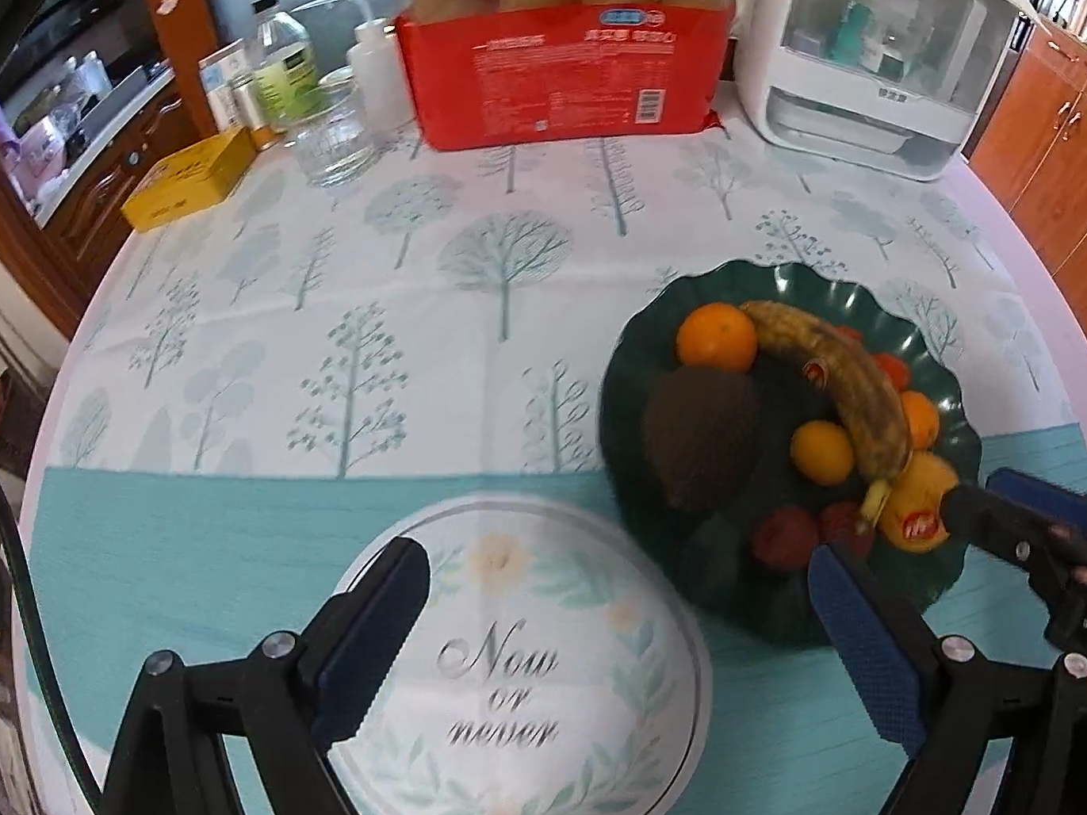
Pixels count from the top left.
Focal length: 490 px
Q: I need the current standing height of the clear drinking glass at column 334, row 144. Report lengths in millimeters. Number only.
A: 78
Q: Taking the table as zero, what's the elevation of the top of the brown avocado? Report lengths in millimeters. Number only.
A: 57
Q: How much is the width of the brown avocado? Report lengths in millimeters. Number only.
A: 54
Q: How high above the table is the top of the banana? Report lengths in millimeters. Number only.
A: 64
